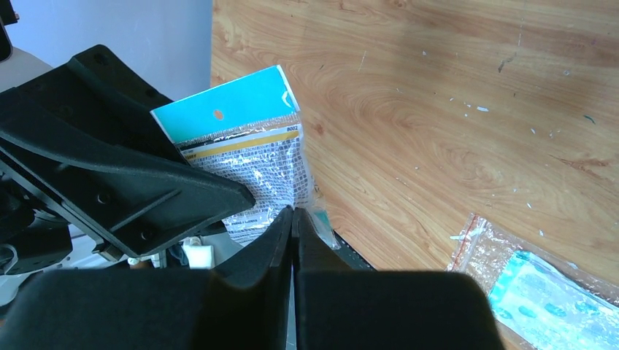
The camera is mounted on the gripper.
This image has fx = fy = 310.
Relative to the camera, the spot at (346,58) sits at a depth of 340 millimeters.
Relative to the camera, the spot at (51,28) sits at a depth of 496 millimeters.
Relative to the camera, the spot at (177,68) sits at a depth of 643 millimeters.
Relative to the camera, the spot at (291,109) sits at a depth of 125 millimeters.
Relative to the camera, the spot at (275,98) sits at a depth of 124 millimeters.
